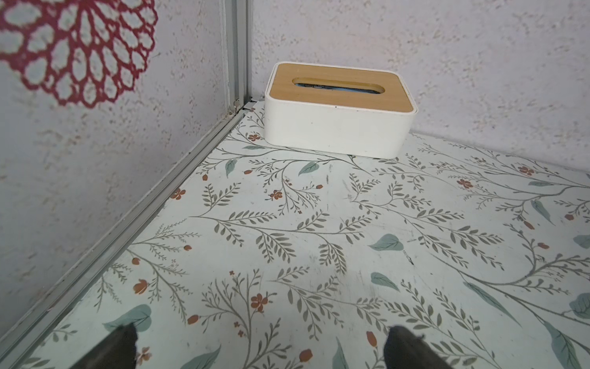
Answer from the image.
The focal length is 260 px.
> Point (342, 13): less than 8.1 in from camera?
No
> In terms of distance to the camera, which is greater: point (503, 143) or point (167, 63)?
Point (503, 143)
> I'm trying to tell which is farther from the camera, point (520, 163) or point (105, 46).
Point (520, 163)
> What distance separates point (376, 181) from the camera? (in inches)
Approximately 12.3 in
